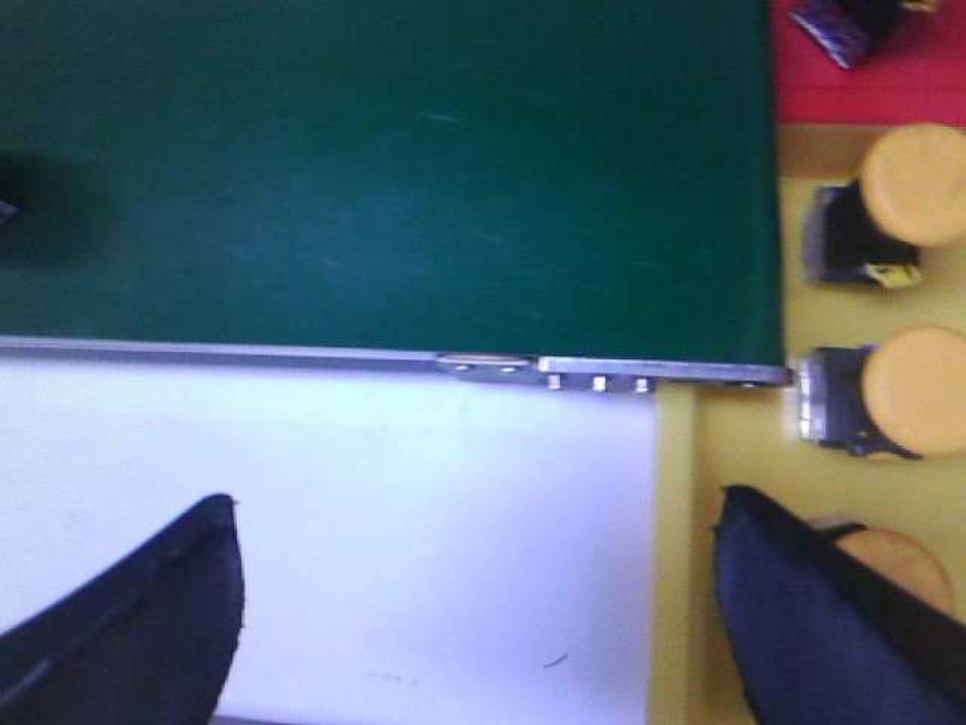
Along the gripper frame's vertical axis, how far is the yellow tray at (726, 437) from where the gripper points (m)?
down: 0.068 meters
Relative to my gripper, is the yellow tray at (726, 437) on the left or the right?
right
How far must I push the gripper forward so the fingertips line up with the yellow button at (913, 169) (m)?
0.136 meters
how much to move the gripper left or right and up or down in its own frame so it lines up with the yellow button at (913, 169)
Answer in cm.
right: 12.9 centimeters, up: 4.1 centimeters
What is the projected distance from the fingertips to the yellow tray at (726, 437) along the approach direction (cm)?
16.8 centimeters
